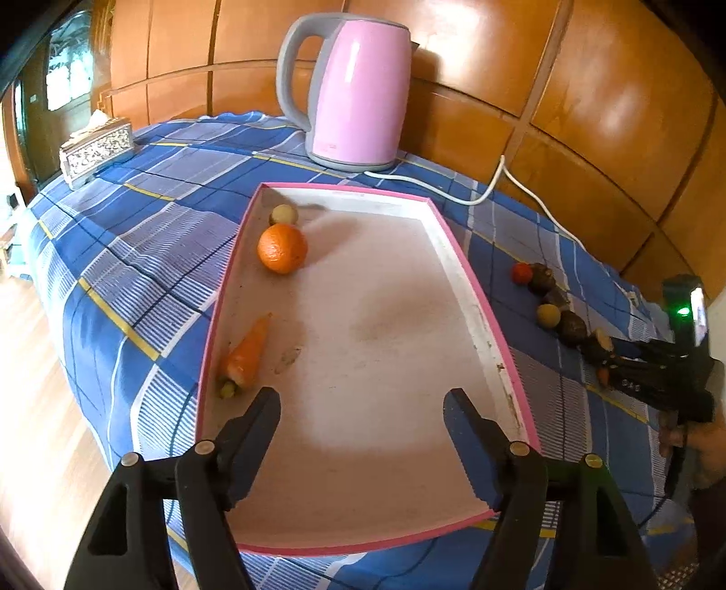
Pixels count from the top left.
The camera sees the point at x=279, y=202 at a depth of 26.6 cm.
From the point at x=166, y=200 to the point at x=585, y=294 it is 60.2 cm.
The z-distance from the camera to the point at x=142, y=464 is 5.9 cm.
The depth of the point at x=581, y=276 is 35.2 cm.
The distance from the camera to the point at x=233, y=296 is 18.1 cm.
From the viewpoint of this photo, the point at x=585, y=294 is 32.4 cm away.
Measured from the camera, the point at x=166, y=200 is 26.8 cm away.
